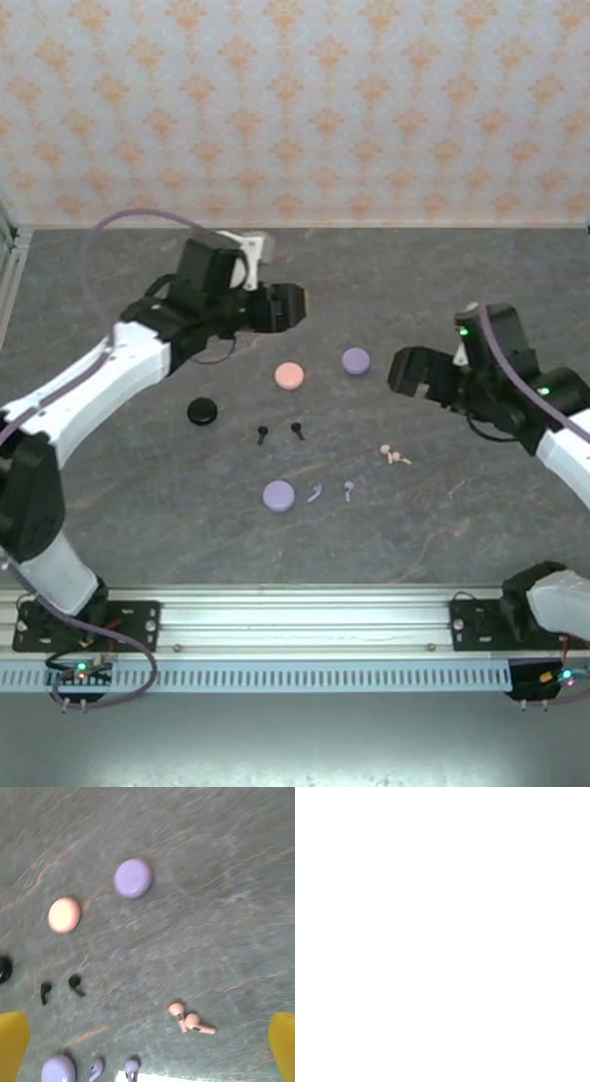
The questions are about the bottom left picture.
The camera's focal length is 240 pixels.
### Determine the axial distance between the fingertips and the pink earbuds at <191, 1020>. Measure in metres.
Around 0.12 m

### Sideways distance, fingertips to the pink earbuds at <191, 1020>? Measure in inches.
Right: 2 in

